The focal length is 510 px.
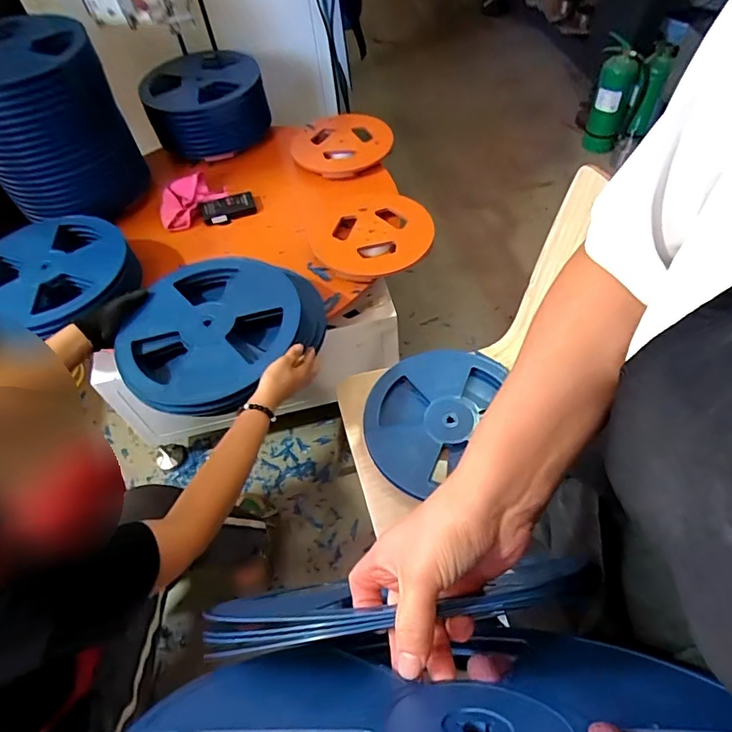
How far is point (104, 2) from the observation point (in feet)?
3.706

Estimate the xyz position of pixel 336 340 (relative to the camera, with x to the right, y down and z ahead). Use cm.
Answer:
(-6.6, -5.7, 113.0)

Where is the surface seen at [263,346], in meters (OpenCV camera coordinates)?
(-0.181, -0.035, 0.895)

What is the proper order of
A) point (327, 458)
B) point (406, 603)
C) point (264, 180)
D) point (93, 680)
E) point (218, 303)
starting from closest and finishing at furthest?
1. point (406, 603)
2. point (93, 680)
3. point (218, 303)
4. point (264, 180)
5. point (327, 458)

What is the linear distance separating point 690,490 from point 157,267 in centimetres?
114.8

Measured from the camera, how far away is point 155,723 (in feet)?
0.813

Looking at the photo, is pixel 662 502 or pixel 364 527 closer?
pixel 662 502

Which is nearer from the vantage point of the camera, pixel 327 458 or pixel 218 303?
pixel 218 303

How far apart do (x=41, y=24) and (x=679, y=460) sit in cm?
135.1

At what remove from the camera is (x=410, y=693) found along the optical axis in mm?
279

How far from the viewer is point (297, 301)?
92.4cm

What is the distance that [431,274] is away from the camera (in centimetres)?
162.1

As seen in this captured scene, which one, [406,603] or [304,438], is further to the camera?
[304,438]

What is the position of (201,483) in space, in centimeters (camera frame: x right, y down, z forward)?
(-22.2, 15.9, 68.5)

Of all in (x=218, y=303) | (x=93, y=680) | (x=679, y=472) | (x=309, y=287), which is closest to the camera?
(x=679, y=472)

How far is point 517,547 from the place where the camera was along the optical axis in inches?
11.81

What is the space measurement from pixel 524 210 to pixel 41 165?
138.8cm

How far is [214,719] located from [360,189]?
3.639 feet

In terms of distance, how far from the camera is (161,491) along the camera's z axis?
89.1 cm

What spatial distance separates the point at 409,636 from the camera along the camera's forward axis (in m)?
0.284

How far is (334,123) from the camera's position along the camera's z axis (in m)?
1.296

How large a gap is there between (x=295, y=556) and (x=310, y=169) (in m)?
0.945

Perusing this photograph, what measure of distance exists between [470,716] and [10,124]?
1.301 metres
